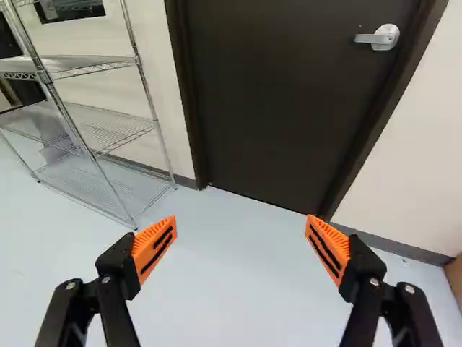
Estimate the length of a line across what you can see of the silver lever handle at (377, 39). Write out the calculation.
Actual size ≈ 7.3 cm
Endpoints: (375, 31), (382, 51)
Size in the image = √((382 − 375)² + (51 − 31)²) = 21 px
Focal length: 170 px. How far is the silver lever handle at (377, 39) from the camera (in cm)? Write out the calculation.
Distance from the camera = focal length × actual size / size in the image = 170 × 7.3 / 21 = 59.1 cm
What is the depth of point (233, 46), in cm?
79.8
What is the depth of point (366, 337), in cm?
7.6
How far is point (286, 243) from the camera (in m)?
1.052
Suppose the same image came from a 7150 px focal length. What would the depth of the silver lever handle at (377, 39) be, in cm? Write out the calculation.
Distance from the camera = focal length × actual size / size in the image = 7150 × 7.3 / 21 = 2485.5 cm
